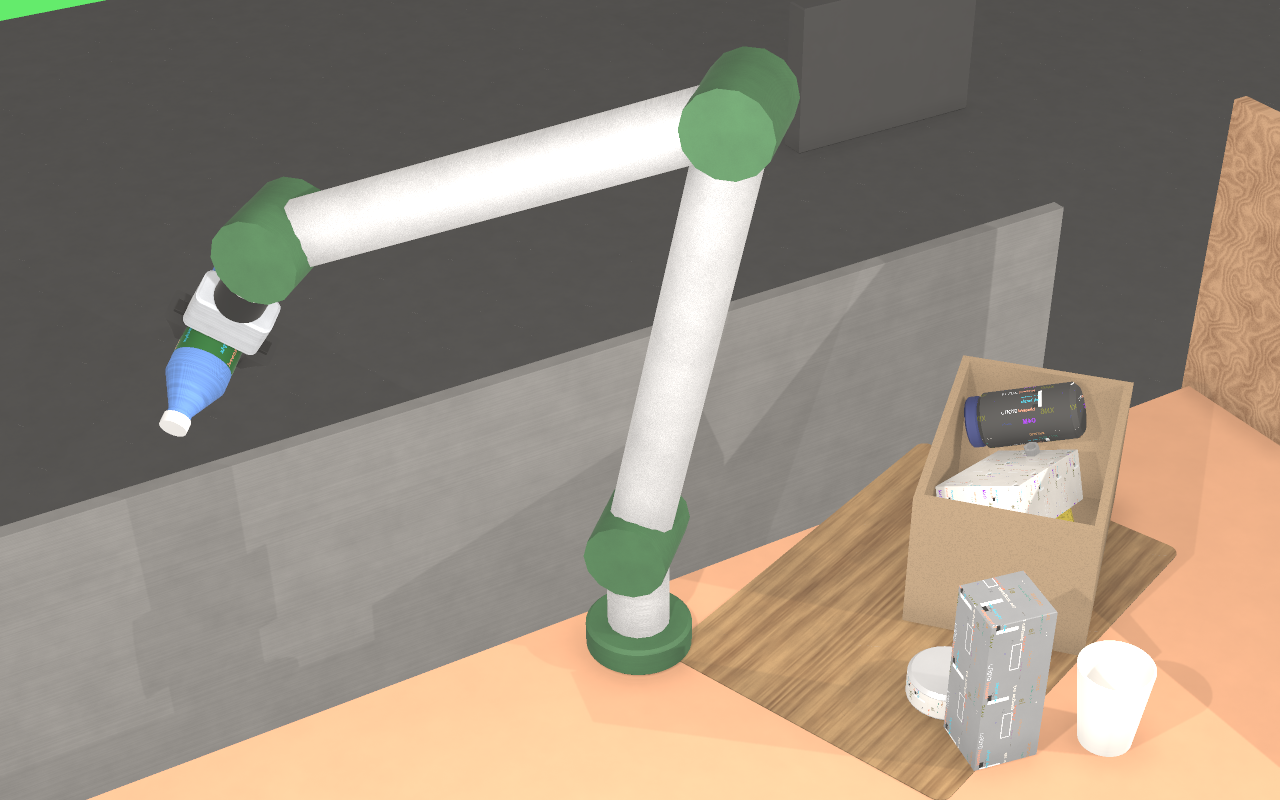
Say which is more distant from the camera: the box located at (999, 669) or the jar located at (1025, 415). Format: JSON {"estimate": "jar"}
dist the box located at (999, 669) to the spot at (686, 620)? (in m) Format: JSON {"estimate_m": 0.37}
Camera distance of the cup located at (1112, 695)? (in m) Format: JSON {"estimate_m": 1.80}
What's the distance from my viewpoint to the spot at (681, 416)? (in m) Format: JSON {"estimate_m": 1.80}
Please give distance of the spot at (898, 601) from the cup located at (1112, 695). (in m) Format: JSON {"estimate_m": 0.32}
